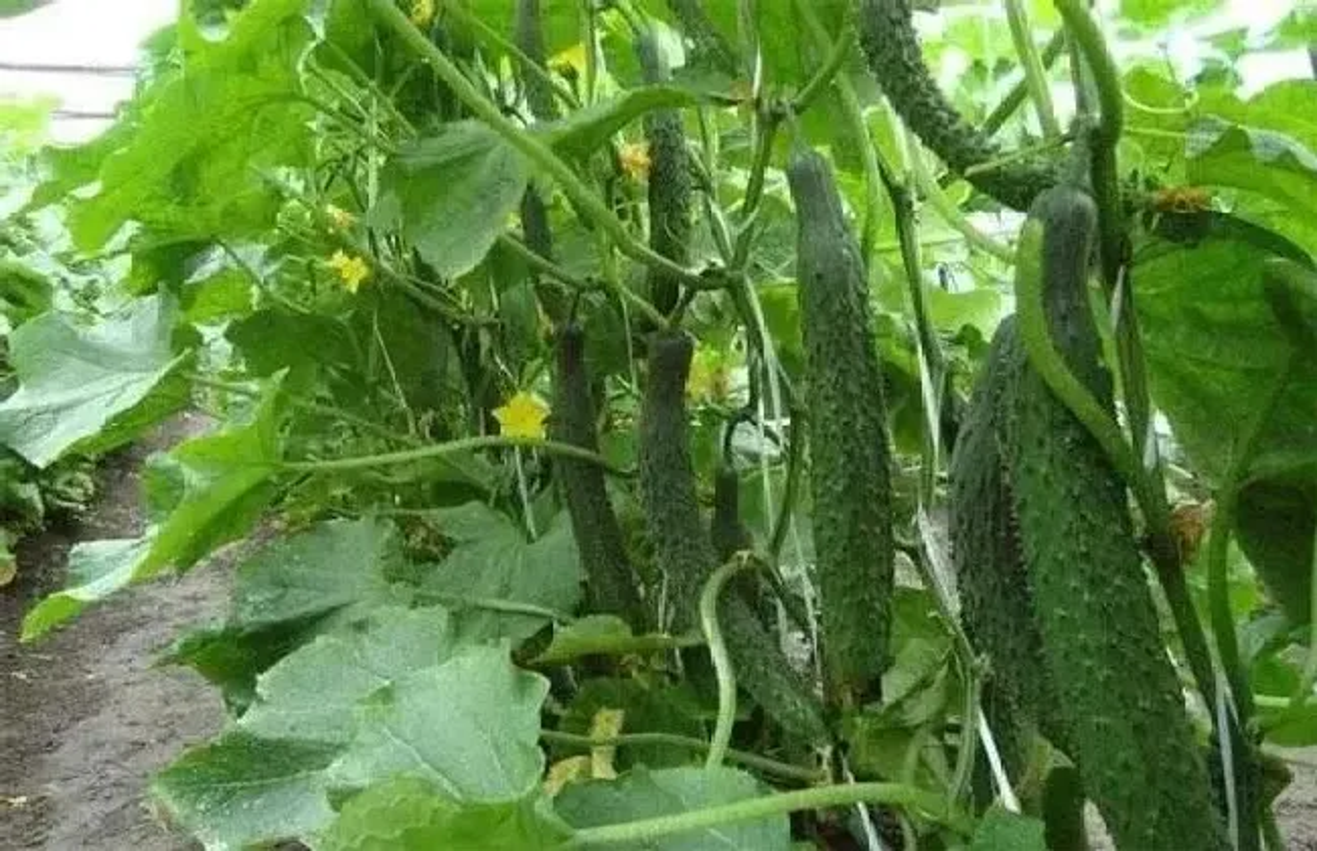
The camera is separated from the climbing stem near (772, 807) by 1.04 metres.
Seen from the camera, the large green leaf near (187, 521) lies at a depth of 1.47 metres.
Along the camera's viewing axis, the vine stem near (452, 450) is 1.50 metres out.
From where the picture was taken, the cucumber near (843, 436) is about 1.17 metres away.
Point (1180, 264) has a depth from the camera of 1.23 metres.
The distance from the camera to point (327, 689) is 1.24 metres.
